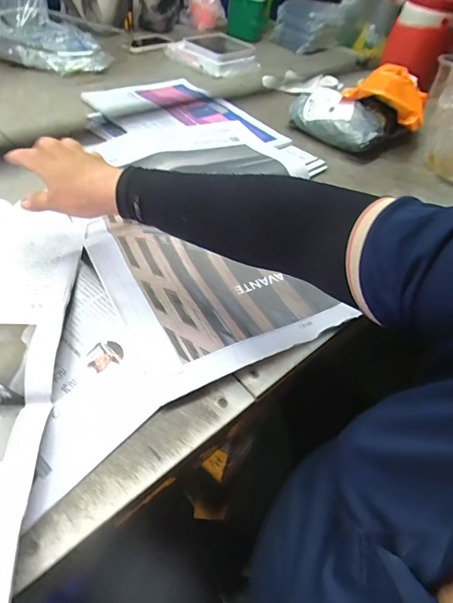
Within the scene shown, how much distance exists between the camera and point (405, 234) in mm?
264

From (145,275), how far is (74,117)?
1.613ft

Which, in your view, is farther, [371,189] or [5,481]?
[371,189]

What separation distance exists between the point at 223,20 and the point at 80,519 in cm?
145.4

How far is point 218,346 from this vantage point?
0.404m

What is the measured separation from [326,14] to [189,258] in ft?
2.992

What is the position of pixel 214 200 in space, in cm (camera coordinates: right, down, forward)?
(-1.2, -10.2, 37.1)

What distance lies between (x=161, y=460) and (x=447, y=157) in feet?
2.404

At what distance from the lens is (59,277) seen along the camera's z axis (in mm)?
433

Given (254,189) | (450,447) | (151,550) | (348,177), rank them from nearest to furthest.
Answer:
(450,447) < (254,189) < (151,550) < (348,177)

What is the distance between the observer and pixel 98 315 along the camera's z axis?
41.7 centimetres

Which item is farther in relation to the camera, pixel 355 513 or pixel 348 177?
pixel 348 177

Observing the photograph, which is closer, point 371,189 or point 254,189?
point 254,189

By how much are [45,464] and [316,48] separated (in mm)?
1391

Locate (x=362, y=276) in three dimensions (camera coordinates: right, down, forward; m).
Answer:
(0.107, -0.020, 0.293)

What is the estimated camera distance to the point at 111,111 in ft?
2.527

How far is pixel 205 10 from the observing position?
48.23 inches

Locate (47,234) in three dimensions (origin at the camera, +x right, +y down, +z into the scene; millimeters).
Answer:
(-235, -88, 487)

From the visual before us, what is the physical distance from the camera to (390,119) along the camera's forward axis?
0.784 m

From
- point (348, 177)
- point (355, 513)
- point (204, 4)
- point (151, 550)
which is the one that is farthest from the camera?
point (204, 4)

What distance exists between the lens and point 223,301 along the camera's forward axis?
458 millimetres

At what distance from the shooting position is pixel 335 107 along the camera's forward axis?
0.768 meters

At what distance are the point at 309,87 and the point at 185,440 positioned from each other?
102.9 centimetres
